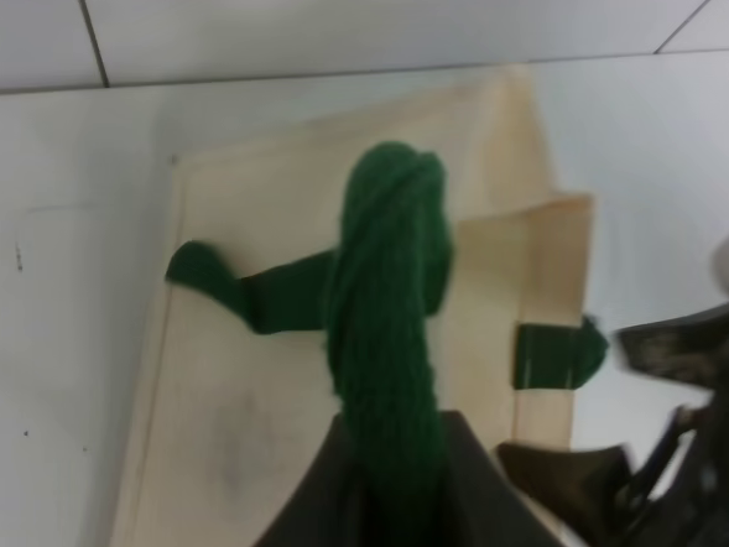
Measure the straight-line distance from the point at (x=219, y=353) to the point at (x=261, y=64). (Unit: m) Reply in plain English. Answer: A straight line from the point at (x=219, y=353) to the point at (x=261, y=64) would be 0.18 meters long.
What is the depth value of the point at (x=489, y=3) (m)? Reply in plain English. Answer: From the lens, the point at (x=489, y=3) is about 0.44 meters away.
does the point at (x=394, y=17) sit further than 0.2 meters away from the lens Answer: Yes
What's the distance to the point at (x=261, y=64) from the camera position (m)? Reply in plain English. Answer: The point at (x=261, y=64) sits 0.47 meters from the camera.
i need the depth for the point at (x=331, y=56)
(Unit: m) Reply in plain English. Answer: As far as I can tell, the point at (x=331, y=56) is 0.47 meters from the camera.
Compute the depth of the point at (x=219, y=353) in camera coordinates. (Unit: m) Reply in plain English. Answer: Looking through the camera, the point at (x=219, y=353) is about 0.44 meters away.
